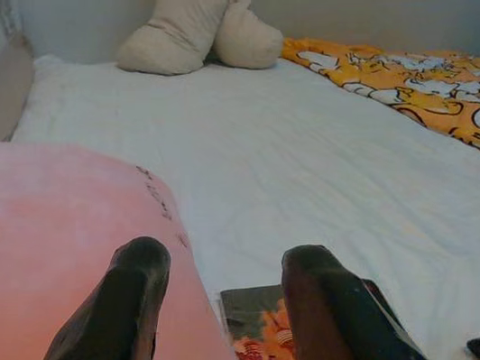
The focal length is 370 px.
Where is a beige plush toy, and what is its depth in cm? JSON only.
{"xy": [171, 45], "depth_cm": 92.7}
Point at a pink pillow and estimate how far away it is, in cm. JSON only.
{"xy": [13, 229], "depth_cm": 17.1}
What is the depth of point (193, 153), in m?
0.571
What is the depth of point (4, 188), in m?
0.202
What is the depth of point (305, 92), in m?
0.866
